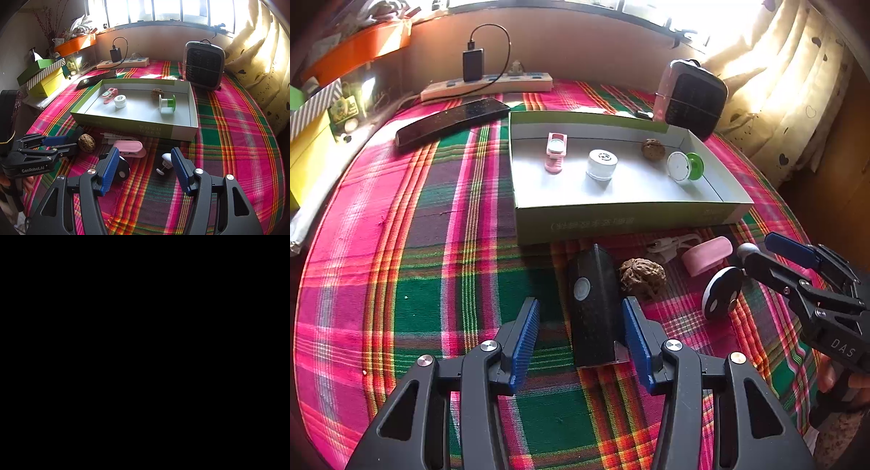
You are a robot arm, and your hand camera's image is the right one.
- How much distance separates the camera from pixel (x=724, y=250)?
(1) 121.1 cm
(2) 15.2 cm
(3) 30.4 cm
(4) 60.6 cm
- 2
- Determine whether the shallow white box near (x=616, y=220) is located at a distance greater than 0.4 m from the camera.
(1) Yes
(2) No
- 2
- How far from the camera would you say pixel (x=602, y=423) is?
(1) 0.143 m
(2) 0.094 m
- 2
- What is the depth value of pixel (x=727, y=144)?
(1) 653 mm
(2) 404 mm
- 2
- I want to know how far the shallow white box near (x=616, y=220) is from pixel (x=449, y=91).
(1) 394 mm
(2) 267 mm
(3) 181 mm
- 1
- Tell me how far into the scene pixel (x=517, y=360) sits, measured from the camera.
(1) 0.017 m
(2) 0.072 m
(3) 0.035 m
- 2
